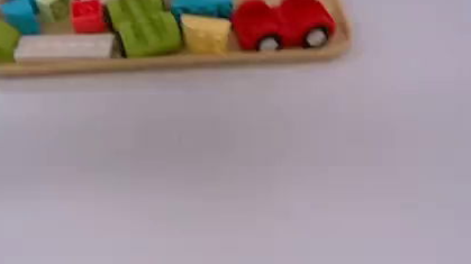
If the image were rotated a full 360 degrees, which side would the blue block seen at (16, 11) be on, right or left?

left

Suppose someone exchanges the positions of the blue block seen at (16, 11) and the red car; where would the blue block seen at (16, 11) sit relative to the red car in the photo, right or left?

right

Would it be a mistake to describe the pale yellow block seen at (205, 32) as being to the left of the red car in this photo?

no

